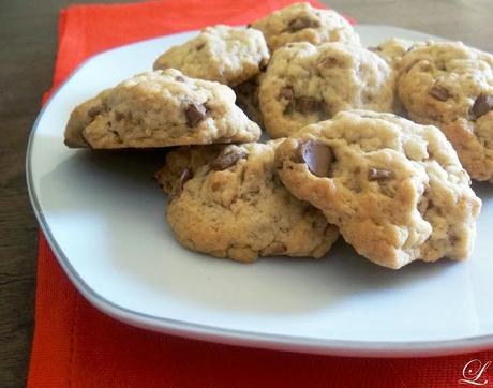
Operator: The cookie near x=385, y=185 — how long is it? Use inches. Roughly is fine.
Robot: 3
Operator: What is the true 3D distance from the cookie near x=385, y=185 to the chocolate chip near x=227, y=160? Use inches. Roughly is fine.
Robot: 2
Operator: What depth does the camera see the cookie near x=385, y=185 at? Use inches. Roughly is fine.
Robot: 12
